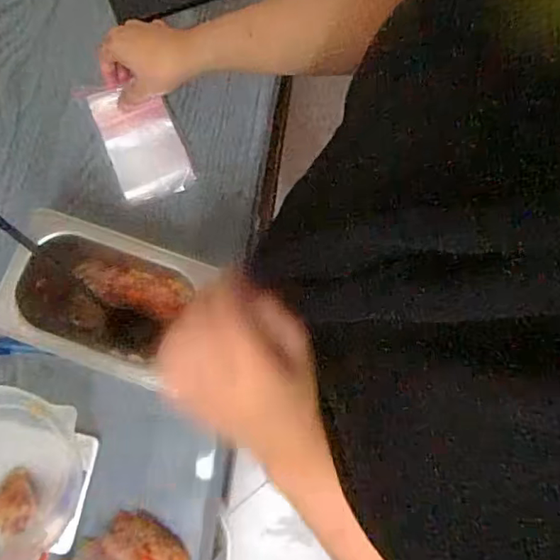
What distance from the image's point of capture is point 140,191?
0.54 metres

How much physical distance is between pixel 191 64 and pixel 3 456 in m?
0.40

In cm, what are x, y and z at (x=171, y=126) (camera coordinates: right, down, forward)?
(-11.5, -16.4, 55.2)

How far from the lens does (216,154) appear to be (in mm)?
559

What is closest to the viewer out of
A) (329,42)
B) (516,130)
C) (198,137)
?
(516,130)

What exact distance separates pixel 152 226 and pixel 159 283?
0.07 metres

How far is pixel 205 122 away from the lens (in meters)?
0.56

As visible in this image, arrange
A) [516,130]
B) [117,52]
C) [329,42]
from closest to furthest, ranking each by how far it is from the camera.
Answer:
[516,130] < [329,42] < [117,52]

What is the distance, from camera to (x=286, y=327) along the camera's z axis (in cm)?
31.9

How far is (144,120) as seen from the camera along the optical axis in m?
0.55

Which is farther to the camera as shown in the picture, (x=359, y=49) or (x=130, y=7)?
(x=130, y=7)

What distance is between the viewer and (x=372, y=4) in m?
0.41

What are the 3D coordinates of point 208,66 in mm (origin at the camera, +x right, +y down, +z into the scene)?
(-65, -192, 463)

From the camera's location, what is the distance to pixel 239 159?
562 millimetres

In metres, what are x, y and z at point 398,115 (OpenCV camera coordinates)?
(0.066, -0.094, 0.297)

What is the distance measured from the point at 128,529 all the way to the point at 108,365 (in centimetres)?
17.4

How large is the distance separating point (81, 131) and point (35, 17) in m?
0.15

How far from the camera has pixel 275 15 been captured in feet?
1.40

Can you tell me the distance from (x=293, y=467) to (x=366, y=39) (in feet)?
1.08

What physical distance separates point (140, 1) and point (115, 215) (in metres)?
0.25

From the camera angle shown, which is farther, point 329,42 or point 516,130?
point 329,42

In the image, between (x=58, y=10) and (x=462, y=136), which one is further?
(x=58, y=10)

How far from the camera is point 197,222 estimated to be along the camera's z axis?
0.55m
